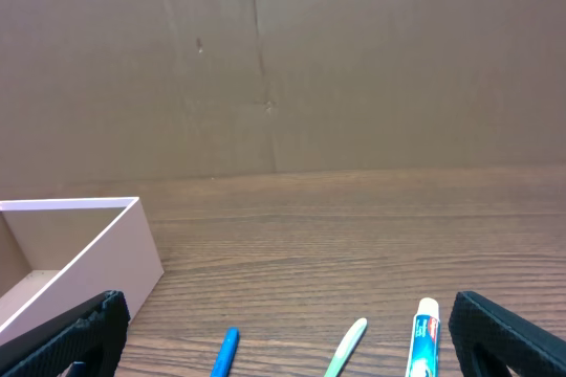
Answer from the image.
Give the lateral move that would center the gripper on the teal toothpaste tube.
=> Right 0.106 m.
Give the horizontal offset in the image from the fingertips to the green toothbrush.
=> Right 0.059 m.
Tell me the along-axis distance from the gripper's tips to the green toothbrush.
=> About 0.141 m.
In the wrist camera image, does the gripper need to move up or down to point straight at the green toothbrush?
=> Down.
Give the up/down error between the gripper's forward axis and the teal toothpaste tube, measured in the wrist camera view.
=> Down 0.153 m.
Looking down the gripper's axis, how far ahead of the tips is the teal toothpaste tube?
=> About 0.111 m.
